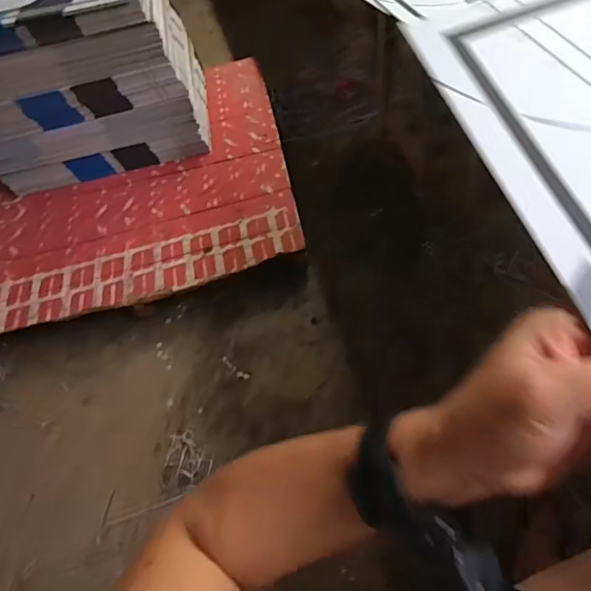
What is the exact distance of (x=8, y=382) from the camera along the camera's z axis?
1.542 m

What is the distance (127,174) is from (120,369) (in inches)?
23.66

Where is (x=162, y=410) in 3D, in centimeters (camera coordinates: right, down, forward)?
(-31.4, 26.9, 135.6)

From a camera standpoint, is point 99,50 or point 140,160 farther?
point 140,160

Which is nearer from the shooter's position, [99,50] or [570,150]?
[570,150]

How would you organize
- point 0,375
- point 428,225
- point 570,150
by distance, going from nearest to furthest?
1. point 570,150
2. point 428,225
3. point 0,375

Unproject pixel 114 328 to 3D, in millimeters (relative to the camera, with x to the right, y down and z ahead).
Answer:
(-469, 69, 1447)

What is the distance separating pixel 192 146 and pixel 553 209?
55.72 inches

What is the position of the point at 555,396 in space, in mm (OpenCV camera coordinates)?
(114, 43, 205)

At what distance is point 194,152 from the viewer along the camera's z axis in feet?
5.006

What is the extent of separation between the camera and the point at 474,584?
0.253m

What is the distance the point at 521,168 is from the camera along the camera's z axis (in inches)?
9.74

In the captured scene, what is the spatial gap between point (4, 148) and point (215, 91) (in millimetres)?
645

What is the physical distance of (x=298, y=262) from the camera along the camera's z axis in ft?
4.493

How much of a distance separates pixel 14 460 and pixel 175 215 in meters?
0.716

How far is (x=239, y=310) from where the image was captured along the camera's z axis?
55.51 inches

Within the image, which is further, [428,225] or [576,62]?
[428,225]

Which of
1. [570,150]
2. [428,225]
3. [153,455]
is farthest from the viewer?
[153,455]

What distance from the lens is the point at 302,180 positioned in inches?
55.77

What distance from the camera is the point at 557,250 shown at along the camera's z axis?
231mm

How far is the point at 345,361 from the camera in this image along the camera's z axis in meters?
1.261

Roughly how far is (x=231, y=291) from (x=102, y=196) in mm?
520

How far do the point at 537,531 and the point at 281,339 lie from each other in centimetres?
71.6
